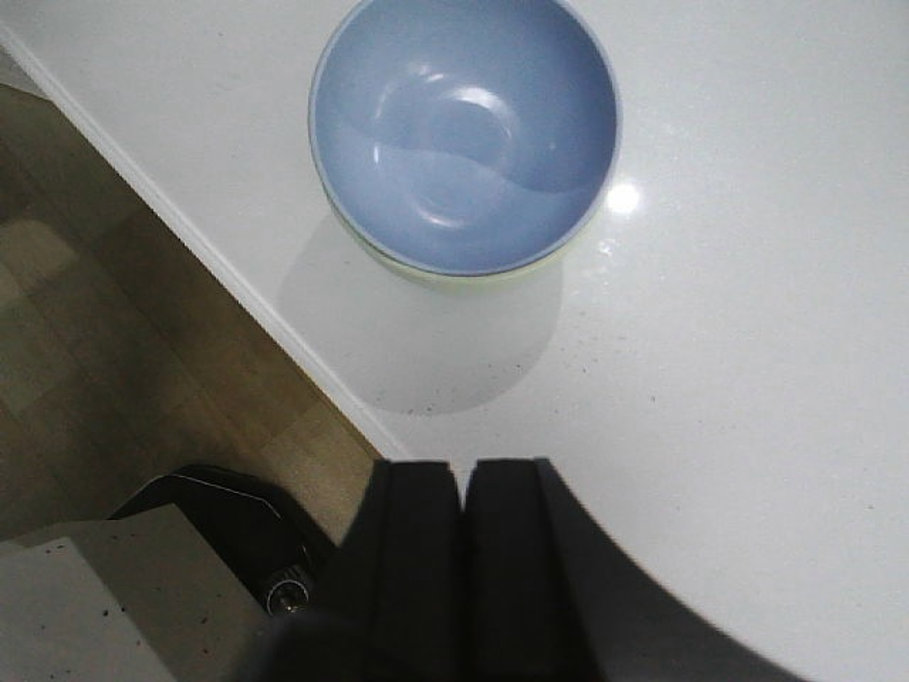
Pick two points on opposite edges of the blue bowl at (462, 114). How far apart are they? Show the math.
True span ≈ 13.3 cm
Opposite edges: (310, 137), (614, 137)
Apparent span = 614 - 310 = 304 px
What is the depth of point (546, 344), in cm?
34.7
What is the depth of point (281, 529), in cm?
91.8
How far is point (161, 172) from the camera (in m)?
0.381
